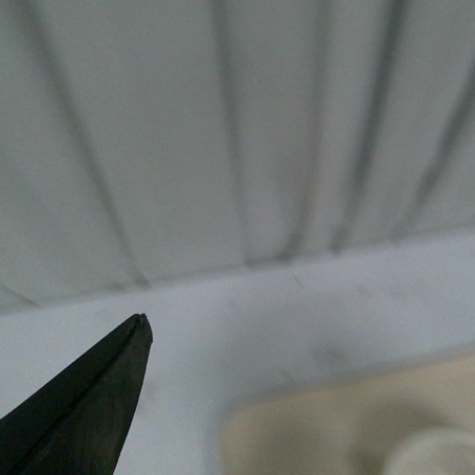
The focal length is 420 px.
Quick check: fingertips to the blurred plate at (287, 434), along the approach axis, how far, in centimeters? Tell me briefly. 13.3 cm ahead.
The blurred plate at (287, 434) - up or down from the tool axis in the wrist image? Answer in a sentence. Go down to aim at the blurred plate at (287, 434).
